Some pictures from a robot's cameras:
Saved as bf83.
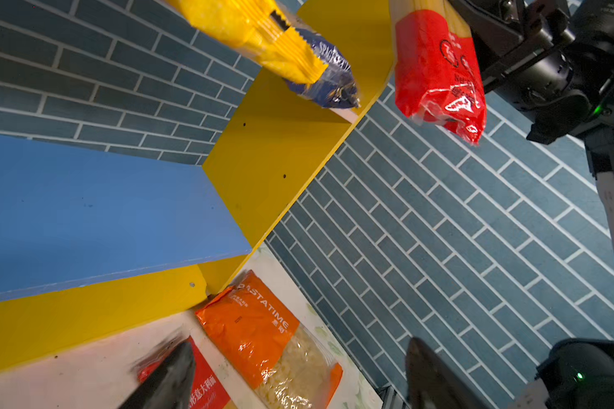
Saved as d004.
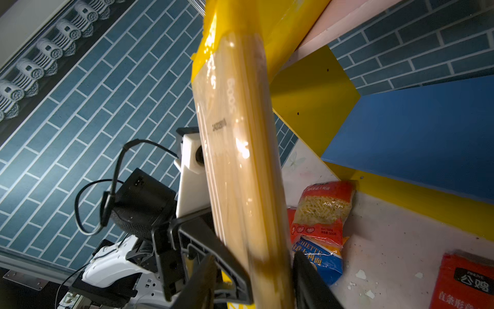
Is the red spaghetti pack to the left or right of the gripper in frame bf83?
Right.
